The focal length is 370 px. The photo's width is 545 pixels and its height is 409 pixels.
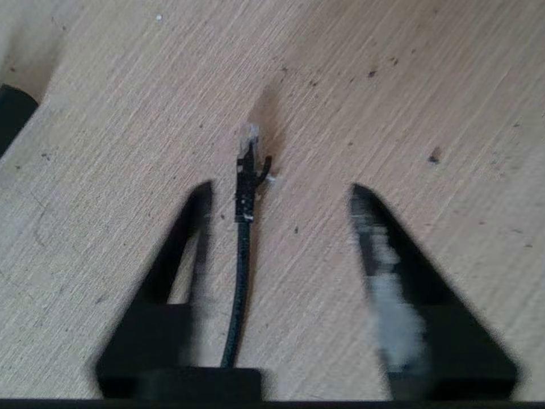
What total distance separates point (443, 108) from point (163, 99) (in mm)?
128

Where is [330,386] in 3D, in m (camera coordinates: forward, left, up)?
(0.159, -0.025, -0.079)

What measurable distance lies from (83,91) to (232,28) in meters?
0.080

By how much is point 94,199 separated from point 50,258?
0.119 ft

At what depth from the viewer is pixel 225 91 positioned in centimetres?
17.3

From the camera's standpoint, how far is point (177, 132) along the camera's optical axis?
0.173m

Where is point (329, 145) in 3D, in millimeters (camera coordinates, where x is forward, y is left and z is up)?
(167, -25, 26)

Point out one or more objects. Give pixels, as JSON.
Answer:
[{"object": "cable", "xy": [239, 283]}]

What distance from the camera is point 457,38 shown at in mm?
167

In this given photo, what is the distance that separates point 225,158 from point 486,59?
12.2 cm

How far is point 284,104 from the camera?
0.559 feet

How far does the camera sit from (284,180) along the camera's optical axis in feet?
0.548

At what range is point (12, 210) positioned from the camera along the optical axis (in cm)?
17.5

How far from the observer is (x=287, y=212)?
0.545 feet

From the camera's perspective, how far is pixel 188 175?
0.560 feet
